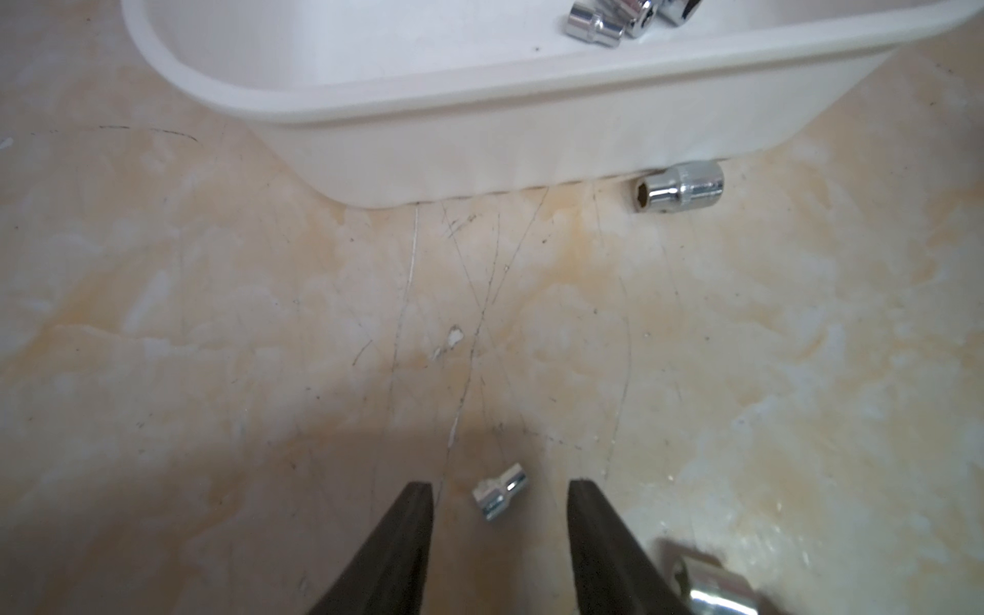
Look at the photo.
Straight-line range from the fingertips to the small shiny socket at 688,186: 12 cm.
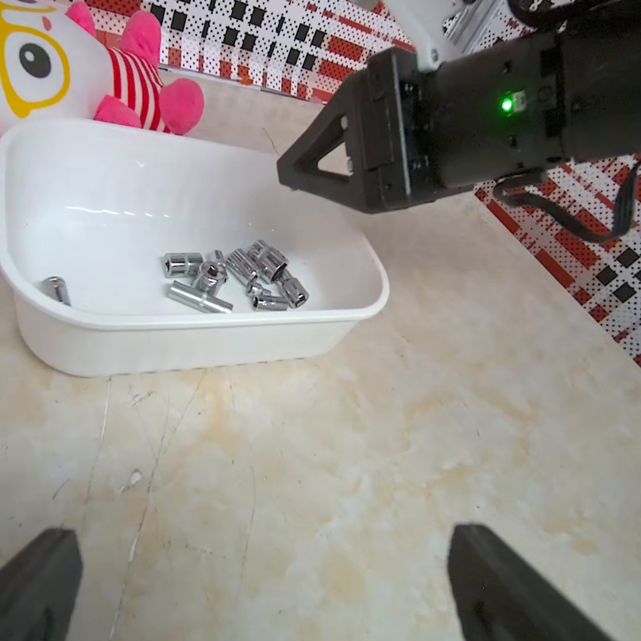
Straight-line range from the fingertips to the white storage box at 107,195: 29 cm.
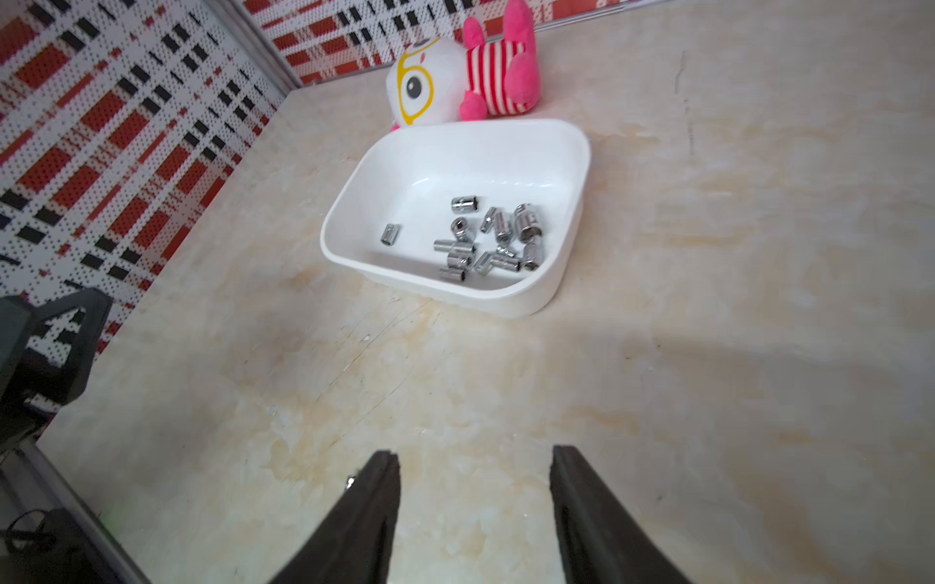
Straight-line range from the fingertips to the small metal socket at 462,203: 29 cm.
